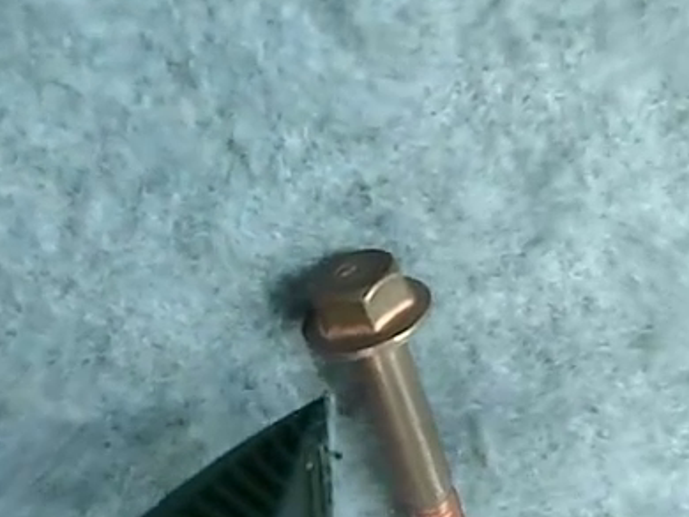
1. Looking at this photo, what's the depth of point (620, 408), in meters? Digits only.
0.15
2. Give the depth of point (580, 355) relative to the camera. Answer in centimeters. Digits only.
15
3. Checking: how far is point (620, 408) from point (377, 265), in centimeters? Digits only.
6
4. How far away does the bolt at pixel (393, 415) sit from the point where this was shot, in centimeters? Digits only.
13
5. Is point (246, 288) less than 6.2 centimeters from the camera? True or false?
False.
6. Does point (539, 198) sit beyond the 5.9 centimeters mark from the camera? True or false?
True.
